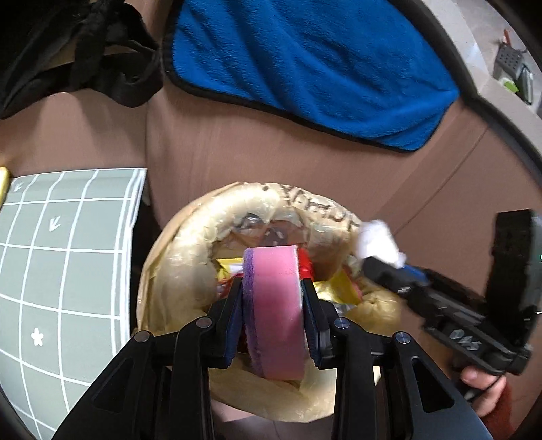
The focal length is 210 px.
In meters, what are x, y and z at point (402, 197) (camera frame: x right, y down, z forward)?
(0.251, -0.060, 0.340)

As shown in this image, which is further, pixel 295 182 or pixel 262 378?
pixel 295 182

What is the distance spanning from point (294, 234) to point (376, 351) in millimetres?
202

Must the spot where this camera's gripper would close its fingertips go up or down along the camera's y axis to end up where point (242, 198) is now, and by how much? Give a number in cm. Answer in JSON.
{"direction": "up", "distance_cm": 6.5}

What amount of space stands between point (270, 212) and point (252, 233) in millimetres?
32

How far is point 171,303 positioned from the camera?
0.393ft

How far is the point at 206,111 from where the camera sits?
0.158m

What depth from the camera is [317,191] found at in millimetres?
288

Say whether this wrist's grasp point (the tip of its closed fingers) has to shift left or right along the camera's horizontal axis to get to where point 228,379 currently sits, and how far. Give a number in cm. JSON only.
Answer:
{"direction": "left", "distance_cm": 2.6}

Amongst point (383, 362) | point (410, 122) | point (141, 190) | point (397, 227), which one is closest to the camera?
point (383, 362)

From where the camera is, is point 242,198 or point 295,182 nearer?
point 242,198

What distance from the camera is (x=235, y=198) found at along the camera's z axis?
19.7 centimetres

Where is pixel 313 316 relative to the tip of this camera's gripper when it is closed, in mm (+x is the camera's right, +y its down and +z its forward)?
(19, 3, -47)

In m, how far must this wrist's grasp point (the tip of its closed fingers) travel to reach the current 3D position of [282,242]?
0.146

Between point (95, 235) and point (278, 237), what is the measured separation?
0.674ft

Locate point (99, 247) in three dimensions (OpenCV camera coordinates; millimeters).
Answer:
(-132, 15, 118)

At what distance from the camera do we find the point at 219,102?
0.506 feet

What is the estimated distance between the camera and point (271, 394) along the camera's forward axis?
100mm

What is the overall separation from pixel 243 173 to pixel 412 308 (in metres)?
0.209

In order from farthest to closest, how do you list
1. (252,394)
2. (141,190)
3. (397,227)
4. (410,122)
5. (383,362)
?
(397,227) > (410,122) > (141,190) > (252,394) > (383,362)

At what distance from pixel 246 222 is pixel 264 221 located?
24mm

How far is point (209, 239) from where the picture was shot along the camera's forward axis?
165mm

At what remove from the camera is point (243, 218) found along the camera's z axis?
0.680 ft

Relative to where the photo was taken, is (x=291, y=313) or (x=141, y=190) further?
(x=141, y=190)

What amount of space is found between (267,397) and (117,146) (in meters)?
0.243

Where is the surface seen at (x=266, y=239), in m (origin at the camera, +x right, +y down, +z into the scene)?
(-0.007, 0.013, 0.260)

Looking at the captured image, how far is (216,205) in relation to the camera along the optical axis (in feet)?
0.595
